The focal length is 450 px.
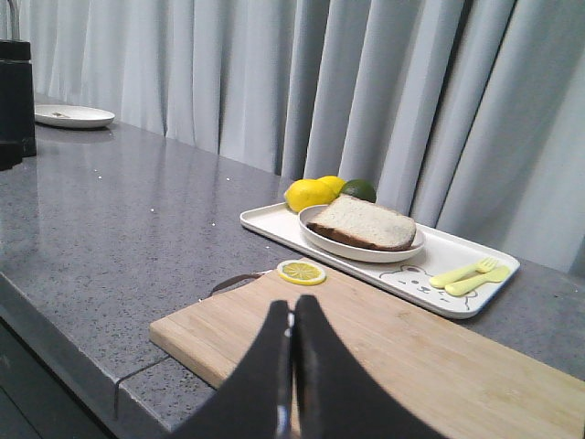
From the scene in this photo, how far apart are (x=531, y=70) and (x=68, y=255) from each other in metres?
0.723

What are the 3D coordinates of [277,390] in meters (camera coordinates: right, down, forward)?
(-0.002, 0.029, 0.073)

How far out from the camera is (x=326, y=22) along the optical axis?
3.155ft

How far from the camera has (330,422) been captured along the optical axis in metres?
0.063

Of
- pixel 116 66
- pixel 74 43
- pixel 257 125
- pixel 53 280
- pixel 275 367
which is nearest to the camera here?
pixel 275 367

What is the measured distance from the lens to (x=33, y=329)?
441 millimetres

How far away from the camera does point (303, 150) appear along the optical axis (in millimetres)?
1048

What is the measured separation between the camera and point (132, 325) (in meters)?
0.424

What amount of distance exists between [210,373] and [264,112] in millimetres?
782

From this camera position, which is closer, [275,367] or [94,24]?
[275,367]

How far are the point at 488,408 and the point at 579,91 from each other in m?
0.552

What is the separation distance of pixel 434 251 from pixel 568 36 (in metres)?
0.383

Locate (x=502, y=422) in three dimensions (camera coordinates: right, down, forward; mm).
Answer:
(160, 161, 341)

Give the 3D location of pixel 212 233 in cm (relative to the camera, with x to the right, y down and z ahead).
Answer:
(-11.4, 3.6, 66.3)

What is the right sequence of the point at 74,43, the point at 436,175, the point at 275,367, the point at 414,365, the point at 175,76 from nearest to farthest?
the point at 275,367 < the point at 414,365 < the point at 436,175 < the point at 175,76 < the point at 74,43

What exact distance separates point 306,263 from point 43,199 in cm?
43.3

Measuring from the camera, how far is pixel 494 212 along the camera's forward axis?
809 millimetres

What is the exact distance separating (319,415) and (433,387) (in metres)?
0.345

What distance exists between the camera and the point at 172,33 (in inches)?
48.32

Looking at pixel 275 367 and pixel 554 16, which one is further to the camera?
pixel 554 16

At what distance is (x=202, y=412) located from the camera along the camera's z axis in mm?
68

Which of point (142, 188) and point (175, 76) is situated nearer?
point (142, 188)

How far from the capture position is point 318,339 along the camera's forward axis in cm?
8.9
